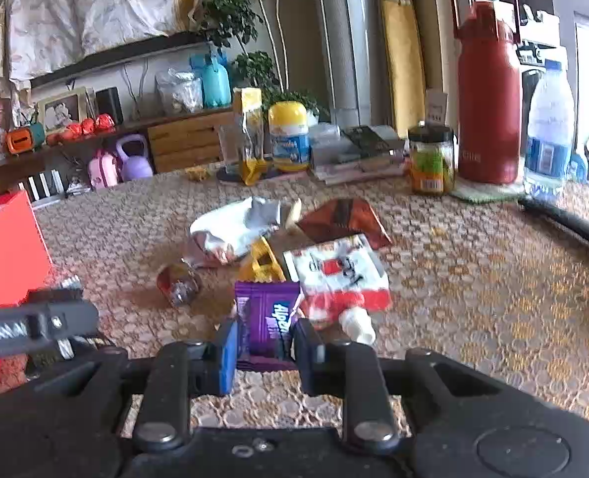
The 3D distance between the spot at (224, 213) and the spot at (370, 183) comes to 9.4 inches.
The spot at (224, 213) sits 14.8 inches from the camera.
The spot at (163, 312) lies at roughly 11.7 inches from the camera.
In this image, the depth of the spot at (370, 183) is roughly 20.5 inches.
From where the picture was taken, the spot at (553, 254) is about 12.2 inches away.
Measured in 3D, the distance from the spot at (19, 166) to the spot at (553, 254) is 85.2 inches.
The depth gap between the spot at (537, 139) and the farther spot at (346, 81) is 47.7 inches.
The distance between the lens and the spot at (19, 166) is 61.0 inches.
